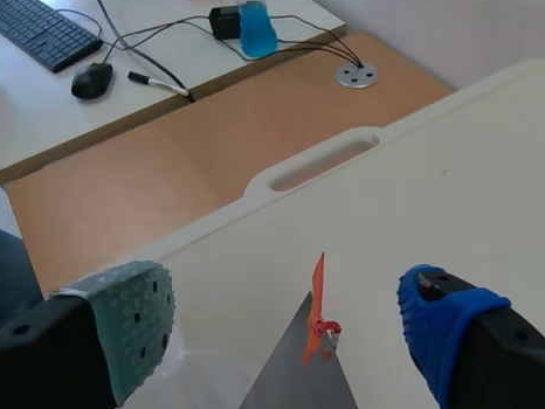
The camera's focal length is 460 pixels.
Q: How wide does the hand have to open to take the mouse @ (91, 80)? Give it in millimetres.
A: That'd be about 62mm.
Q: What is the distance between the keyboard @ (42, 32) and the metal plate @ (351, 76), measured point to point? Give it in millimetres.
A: They're about 650mm apart.
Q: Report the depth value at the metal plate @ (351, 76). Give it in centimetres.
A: 80cm.
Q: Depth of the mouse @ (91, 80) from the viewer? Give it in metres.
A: The mouse @ (91, 80) sits about 0.80m away.
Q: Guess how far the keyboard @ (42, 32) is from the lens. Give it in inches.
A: Roughly 36in from the viewpoint.
